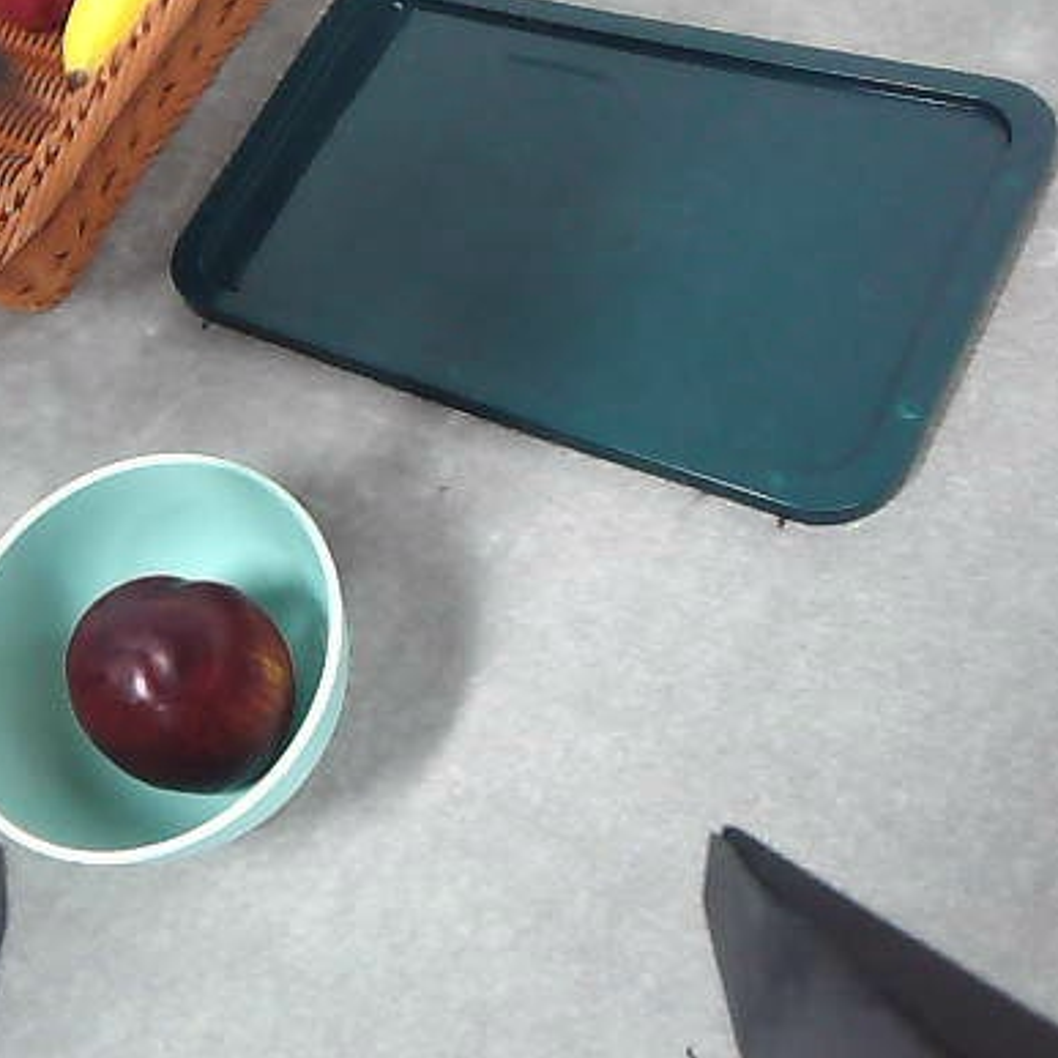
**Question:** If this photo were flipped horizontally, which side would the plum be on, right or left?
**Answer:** right

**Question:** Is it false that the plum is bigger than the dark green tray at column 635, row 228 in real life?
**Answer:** yes

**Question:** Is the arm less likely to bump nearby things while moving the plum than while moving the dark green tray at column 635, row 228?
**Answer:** yes

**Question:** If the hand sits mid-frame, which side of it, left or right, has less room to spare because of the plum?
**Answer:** left

